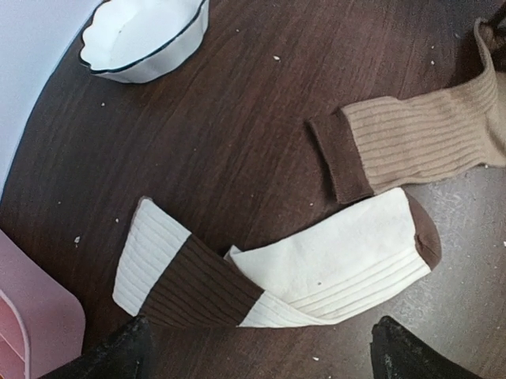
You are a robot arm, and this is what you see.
Query: If the photo were read like a map with north at the top, which of the dark brown cuff at (330, 129) or the sock at (343, 266) would be further north?
(A) the sock (B) the dark brown cuff
Result: B
Query: If the gripper must move away from the dark brown cuff at (330, 129), should it shift left or right in this view?
(A) left (B) right
Result: A
Query: Rotating the image by a full turn, which half holds the sock at (343, 266), right or left?
(A) right (B) left
Result: A
